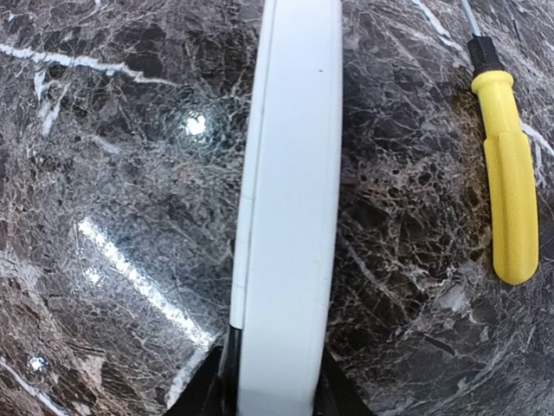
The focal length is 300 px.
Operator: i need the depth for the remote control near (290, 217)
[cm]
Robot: 7.1cm
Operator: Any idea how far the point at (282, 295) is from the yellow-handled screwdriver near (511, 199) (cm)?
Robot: 8.7cm
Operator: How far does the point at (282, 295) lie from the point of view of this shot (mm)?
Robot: 69mm
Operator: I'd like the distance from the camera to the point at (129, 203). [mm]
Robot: 105mm
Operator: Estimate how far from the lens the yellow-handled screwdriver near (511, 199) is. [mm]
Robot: 81mm
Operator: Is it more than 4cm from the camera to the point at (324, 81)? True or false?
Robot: true
